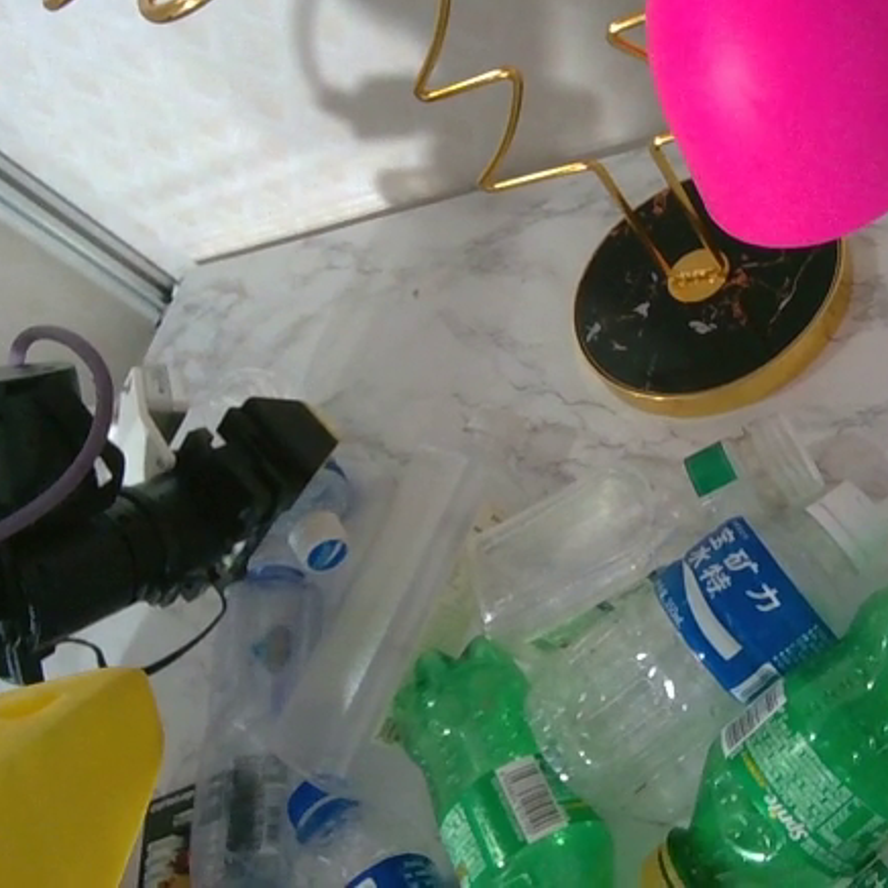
- the green bottle located at (x=834, y=728) fingertip range: 20.3 centimeters
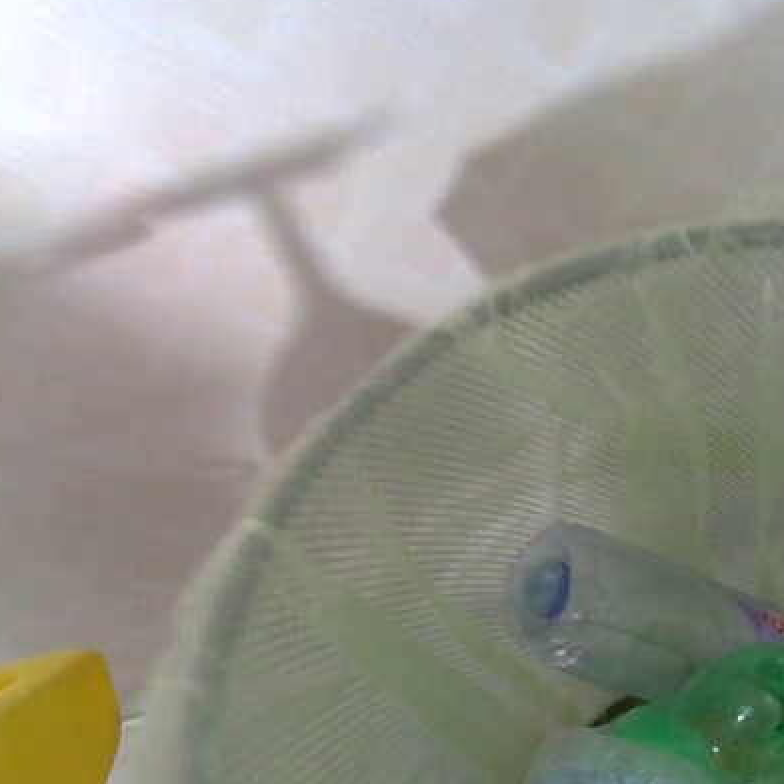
- the crushed green bottle located at (x=755, y=737) fingertip range: 18.7 centimeters
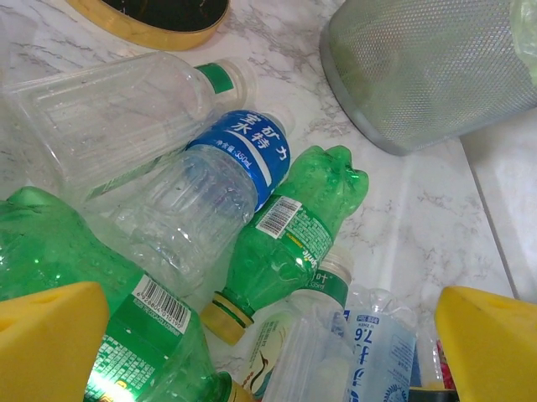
- the green bottle located at (x=294, y=234) fingertip range: 11.8 centimeters
